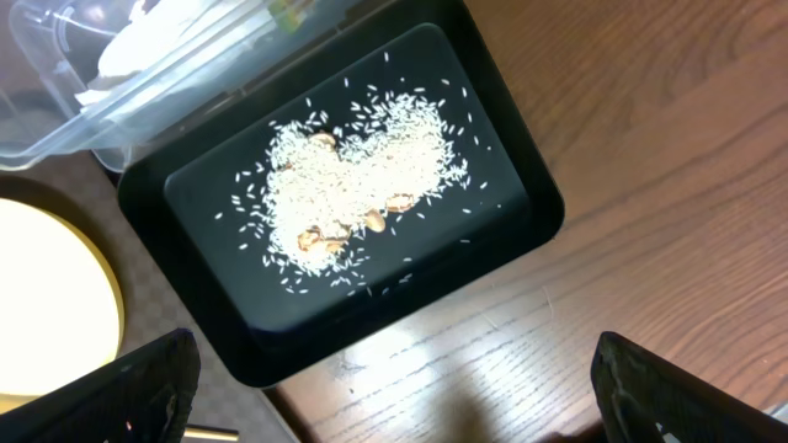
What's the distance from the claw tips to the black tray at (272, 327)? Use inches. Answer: About 10.3 in.
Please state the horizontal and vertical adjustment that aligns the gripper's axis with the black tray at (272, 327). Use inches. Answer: 3.9 in to the left and 5.8 in down.
